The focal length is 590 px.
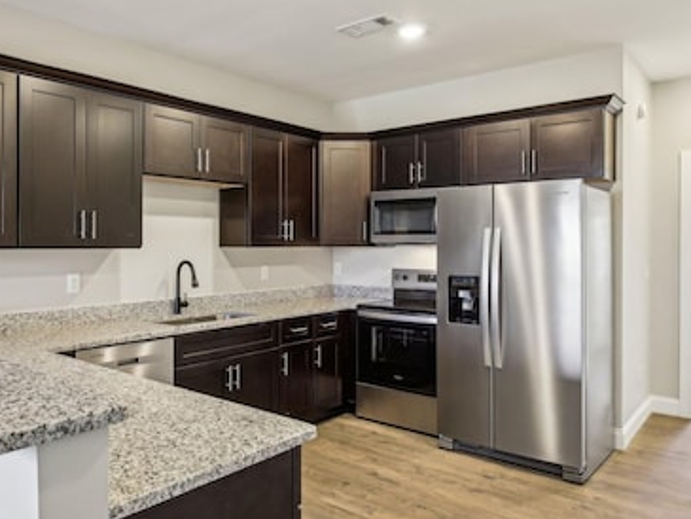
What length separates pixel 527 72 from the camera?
4529mm

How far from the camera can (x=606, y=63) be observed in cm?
419

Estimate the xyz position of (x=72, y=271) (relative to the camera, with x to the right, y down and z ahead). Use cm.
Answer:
(-165, 7, 339)

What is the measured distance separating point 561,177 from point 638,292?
1301 mm

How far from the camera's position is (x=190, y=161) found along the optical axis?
12.3ft

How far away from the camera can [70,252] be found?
337 cm

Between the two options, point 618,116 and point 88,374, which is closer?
point 88,374

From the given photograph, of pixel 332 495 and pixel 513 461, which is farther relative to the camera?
pixel 513 461

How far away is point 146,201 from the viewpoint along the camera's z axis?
3.86 m

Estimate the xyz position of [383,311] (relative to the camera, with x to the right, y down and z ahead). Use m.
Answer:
(0.27, 0.39, 4.61)

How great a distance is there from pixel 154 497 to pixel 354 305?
370 centimetres

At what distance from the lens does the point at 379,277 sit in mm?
5263

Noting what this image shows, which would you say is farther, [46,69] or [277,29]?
[277,29]

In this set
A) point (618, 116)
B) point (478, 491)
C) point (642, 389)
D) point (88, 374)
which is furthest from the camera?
point (642, 389)

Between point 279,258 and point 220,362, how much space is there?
149 cm

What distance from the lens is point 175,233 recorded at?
160 inches

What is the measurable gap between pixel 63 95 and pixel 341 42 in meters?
1.81

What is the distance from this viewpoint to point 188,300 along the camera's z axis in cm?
415

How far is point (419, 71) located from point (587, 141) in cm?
134

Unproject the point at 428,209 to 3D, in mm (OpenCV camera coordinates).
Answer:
(630, -402, 4722)

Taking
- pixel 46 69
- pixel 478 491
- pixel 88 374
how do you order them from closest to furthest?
pixel 88 374 < pixel 46 69 < pixel 478 491

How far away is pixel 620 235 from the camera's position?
14.2 ft

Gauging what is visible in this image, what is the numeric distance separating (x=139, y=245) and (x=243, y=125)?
1263 millimetres
